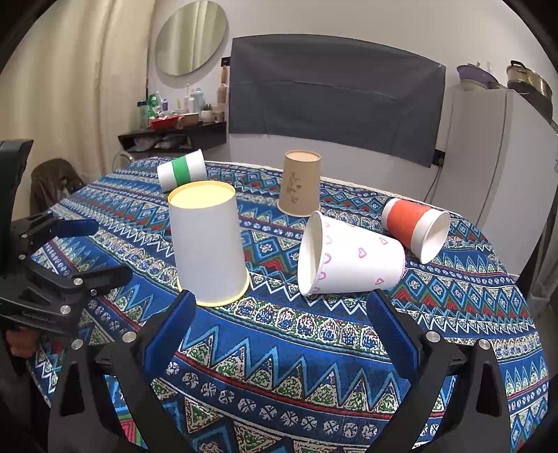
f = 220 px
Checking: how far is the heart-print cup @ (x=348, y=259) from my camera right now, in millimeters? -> 160
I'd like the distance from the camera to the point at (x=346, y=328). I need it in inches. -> 6.4
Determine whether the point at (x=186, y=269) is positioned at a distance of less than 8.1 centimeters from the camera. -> No.
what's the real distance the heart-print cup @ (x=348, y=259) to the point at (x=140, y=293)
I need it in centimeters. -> 19.4
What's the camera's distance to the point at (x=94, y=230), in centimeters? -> 17.1
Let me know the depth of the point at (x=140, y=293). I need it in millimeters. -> 173
